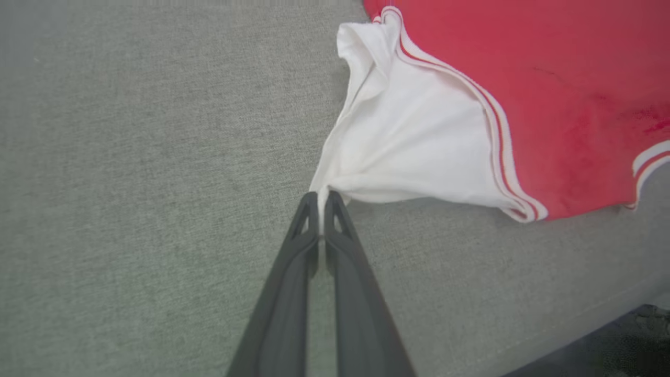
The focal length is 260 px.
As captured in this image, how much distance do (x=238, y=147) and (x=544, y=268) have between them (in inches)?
7.06

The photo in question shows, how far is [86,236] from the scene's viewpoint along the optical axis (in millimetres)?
121

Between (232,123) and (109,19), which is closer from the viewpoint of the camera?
(232,123)

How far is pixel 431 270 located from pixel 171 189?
140 millimetres

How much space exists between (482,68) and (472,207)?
0.316 ft

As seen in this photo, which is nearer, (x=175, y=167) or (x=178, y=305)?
(x=178, y=305)

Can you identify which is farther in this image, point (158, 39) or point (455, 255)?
point (158, 39)

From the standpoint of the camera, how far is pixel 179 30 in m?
0.17

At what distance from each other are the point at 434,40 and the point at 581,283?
17.3 centimetres

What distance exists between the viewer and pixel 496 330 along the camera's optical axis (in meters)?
0.12

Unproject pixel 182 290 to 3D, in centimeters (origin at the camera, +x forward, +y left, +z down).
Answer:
(11.7, 7.0, 5.1)

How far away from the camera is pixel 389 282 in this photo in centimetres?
12.7

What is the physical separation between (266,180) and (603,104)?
0.23m

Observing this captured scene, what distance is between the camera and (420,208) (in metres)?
0.14

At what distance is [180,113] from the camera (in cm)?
14.8

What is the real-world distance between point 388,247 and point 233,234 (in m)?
0.08

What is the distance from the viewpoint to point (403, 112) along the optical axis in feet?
0.49

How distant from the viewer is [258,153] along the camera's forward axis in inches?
5.57

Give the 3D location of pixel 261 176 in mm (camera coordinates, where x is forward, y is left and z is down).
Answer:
(137, 39, -3)

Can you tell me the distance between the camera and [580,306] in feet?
0.43

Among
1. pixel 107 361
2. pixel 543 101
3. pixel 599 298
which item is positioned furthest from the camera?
pixel 543 101

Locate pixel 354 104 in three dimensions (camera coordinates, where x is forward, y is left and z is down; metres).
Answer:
(0.141, -0.011, -0.042)

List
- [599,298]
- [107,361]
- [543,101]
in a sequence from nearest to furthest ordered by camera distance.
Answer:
[107,361] → [599,298] → [543,101]
